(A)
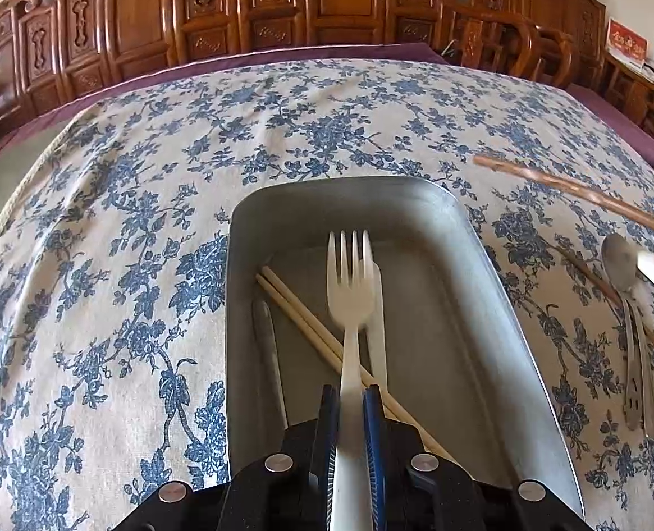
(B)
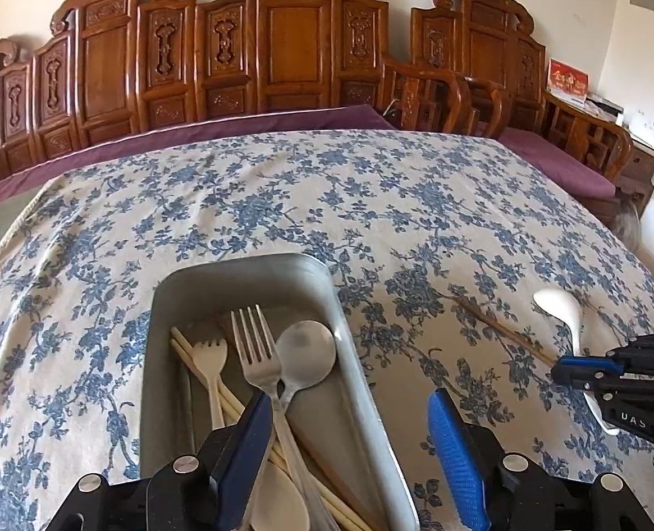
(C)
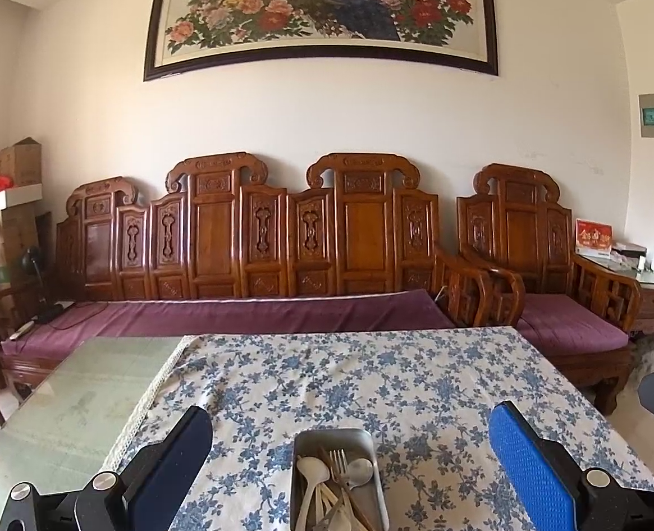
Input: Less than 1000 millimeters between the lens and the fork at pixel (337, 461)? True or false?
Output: True.
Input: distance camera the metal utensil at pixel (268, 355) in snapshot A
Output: Approx. 179 millimeters.
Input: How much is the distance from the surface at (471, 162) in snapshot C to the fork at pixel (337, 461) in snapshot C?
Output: Approx. 1557 millimeters.
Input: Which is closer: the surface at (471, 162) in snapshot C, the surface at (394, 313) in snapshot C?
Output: The surface at (394, 313) in snapshot C.
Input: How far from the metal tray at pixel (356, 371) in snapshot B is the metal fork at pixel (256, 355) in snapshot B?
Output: Approx. 81 millimeters.
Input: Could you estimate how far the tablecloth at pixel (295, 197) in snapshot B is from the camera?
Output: Approx. 426 millimeters.
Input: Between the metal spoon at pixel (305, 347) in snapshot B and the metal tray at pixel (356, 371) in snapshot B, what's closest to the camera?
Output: The metal tray.
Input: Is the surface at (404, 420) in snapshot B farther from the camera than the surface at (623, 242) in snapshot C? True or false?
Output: False.
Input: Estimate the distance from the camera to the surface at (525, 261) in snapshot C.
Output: Approx. 1564 millimeters.
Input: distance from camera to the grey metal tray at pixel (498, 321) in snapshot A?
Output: Approx. 145 millimeters.
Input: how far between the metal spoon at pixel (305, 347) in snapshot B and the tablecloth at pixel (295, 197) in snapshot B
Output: Approx. 242 millimeters.
